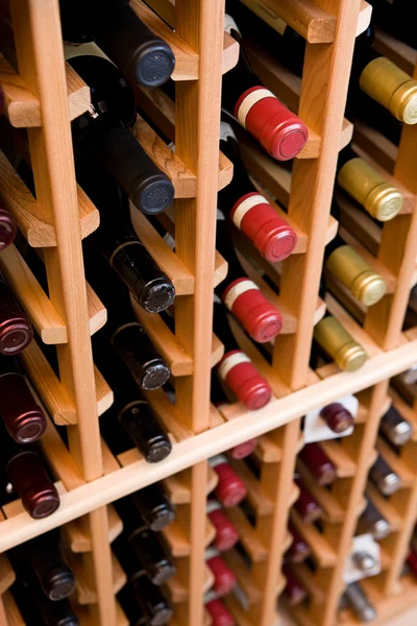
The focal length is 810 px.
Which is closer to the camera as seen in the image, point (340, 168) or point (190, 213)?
point (190, 213)

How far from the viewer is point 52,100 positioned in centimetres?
57

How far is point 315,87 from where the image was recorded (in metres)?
0.71

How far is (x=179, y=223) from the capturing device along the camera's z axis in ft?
2.43

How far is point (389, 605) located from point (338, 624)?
0.09 metres

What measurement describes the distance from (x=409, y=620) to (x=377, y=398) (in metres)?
0.54

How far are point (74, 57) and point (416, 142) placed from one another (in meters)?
0.36

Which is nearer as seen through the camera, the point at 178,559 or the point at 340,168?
the point at 340,168

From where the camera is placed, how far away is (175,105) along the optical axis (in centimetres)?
68

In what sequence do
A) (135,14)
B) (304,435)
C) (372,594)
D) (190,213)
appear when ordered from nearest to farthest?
(135,14), (190,213), (304,435), (372,594)

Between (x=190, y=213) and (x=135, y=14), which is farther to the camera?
(x=190, y=213)

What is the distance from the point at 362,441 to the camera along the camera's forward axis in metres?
1.06

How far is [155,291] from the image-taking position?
695 mm

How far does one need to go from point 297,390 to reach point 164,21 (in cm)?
46

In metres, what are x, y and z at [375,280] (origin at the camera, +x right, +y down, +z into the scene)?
(0.18, -0.04, 0.87)

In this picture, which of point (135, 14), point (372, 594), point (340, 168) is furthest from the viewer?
point (372, 594)

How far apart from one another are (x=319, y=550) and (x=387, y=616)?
27 centimetres

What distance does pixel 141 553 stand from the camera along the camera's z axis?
971 millimetres

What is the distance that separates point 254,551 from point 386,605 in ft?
1.24

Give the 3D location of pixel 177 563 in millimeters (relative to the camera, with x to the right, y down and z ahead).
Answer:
(-40, 330, 1067)

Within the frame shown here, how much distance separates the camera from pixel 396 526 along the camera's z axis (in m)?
1.21

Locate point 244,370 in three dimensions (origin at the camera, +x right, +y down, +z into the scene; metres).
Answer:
(0.04, 0.06, 0.87)

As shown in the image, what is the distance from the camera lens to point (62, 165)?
600 mm
